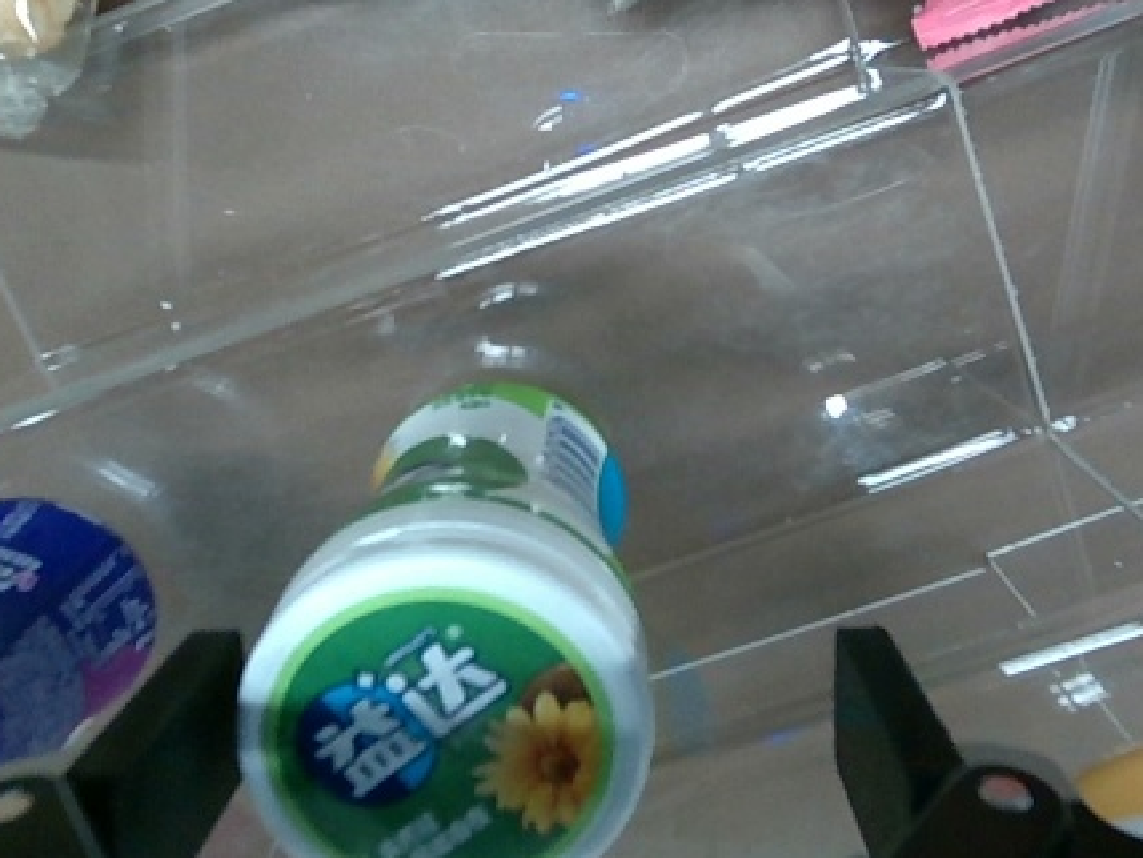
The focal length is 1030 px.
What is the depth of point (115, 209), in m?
0.289
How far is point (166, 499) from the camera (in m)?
0.303
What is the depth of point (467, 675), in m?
0.132
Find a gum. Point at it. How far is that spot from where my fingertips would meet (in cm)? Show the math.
Where the fingertips would meet: at (549, 642), depth ≈ 15.5 cm
Gum: at (448, 718), depth ≈ 13.3 cm
Ahead = object depth − fingertip depth = 13.3 − 15.5 = -2.2 cm
Right of the fingertips ≈ -1.2 cm
Down from the fingertips ≈ 0.2 cm
Distance = √(ahead² + right² + down²) = √((-2.2)² + (-1.2)² + 0.2²) = 2.5 cm
